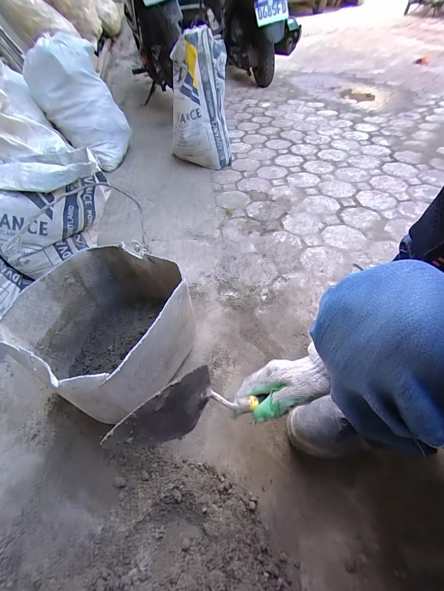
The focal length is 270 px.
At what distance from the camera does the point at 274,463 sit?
1.591ft

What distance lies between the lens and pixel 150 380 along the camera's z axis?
50.2 cm

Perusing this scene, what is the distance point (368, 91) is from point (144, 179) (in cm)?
198.0

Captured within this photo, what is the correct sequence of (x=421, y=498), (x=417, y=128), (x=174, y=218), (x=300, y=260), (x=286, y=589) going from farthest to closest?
(x=417, y=128), (x=174, y=218), (x=300, y=260), (x=421, y=498), (x=286, y=589)

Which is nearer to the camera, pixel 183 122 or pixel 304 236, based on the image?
pixel 304 236

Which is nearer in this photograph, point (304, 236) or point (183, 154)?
point (304, 236)

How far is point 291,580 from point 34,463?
48.2cm

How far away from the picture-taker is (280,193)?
1128mm

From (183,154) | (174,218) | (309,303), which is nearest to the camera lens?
(309,303)

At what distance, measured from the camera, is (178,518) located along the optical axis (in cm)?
44.6

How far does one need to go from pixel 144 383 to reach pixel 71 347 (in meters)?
0.25

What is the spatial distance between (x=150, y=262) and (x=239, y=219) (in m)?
0.55

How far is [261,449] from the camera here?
503 millimetres

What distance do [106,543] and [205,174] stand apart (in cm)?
128.3

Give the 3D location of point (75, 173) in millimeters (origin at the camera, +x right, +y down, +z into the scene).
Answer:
(-353, -292, 650)

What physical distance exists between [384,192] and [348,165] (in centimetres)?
27.1

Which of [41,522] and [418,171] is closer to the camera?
[41,522]

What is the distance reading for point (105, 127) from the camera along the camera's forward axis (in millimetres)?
1324

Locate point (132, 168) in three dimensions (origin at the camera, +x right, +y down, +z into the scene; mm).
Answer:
(-463, -658, 1399)

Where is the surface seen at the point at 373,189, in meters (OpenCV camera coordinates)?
(0.628, -0.440, 1.125)

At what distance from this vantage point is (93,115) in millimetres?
1267

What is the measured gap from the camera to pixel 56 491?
0.48 m

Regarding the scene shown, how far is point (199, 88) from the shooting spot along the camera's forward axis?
44.65 inches
